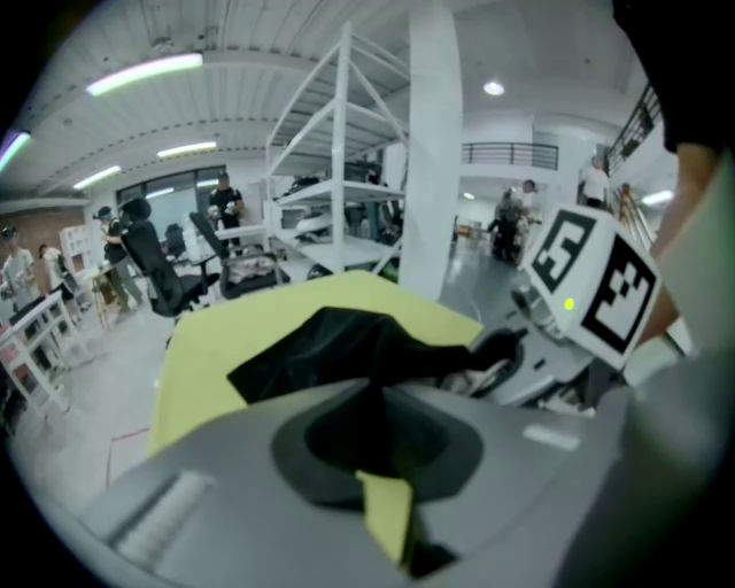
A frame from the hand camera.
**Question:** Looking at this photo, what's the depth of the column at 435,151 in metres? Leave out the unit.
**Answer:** 0.72

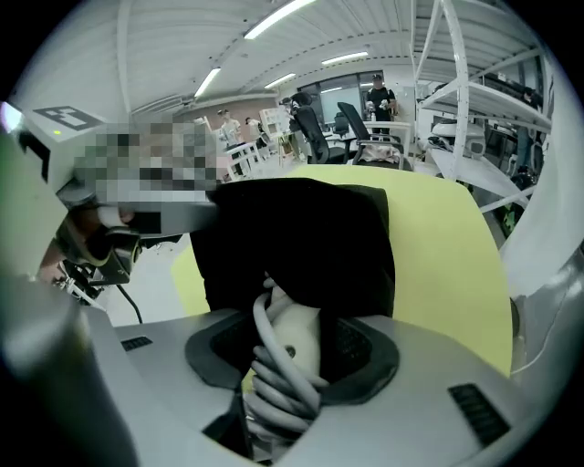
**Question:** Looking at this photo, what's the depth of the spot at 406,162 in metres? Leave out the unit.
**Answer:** 0.95

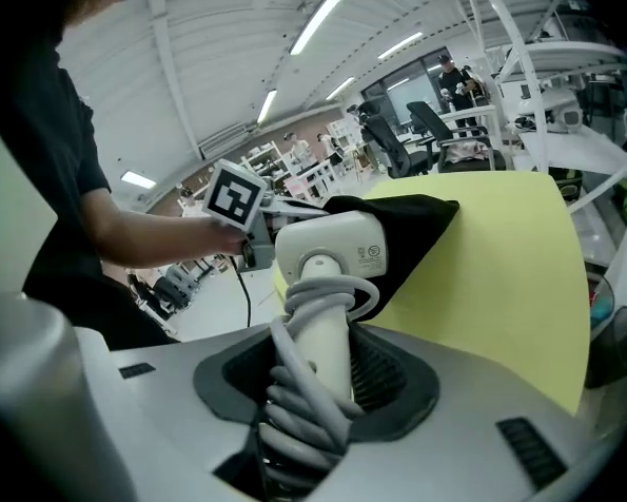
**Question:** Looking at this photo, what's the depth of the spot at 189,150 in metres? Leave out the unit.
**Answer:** 2.83

